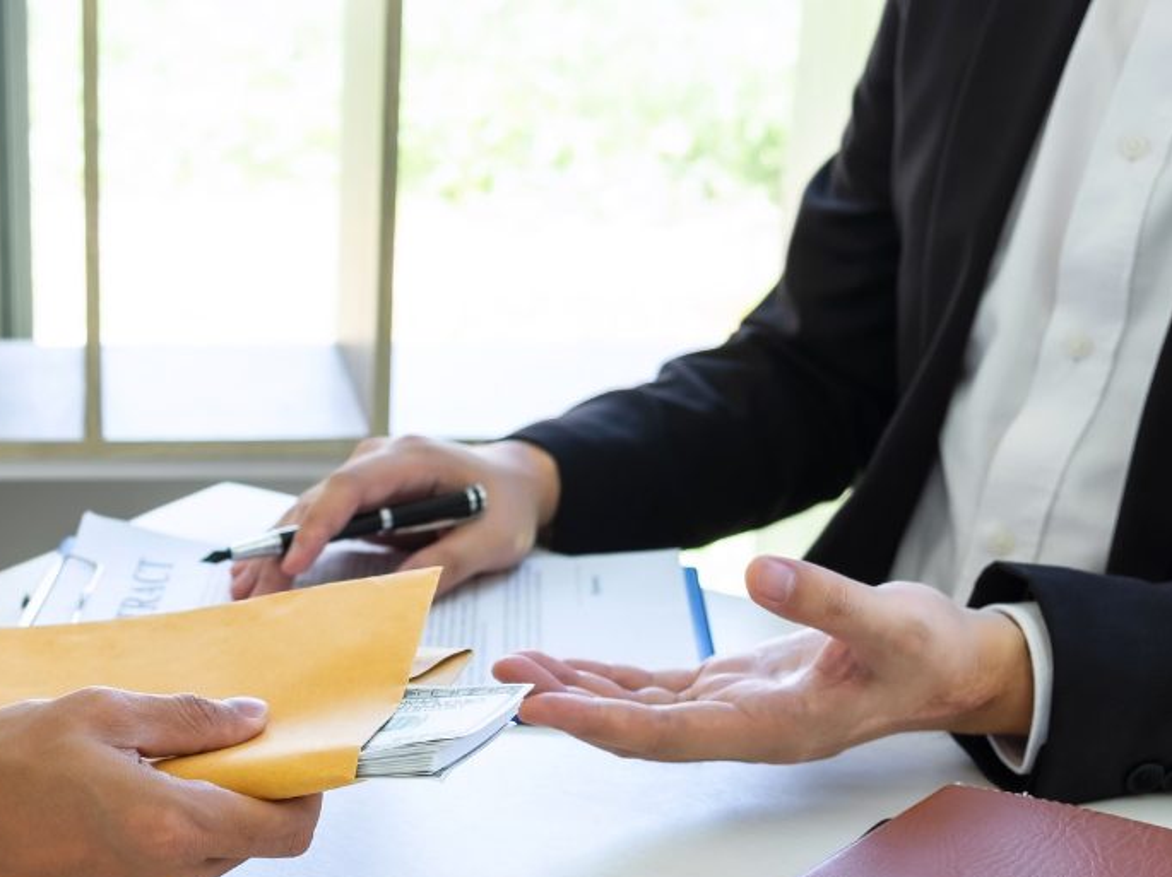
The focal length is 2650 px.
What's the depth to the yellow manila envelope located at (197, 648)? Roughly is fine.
The yellow manila envelope located at (197, 648) sits about 98 centimetres away.
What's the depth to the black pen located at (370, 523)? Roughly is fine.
The black pen located at (370, 523) sits about 120 centimetres away.
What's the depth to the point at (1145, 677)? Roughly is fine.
The point at (1145, 677) sits about 100 centimetres away.
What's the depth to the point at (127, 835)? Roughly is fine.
The point at (127, 835) sits about 85 centimetres away.
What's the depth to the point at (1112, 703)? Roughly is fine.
The point at (1112, 703) sits about 99 centimetres away.
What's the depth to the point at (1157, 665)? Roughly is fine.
The point at (1157, 665) sits about 100 centimetres away.
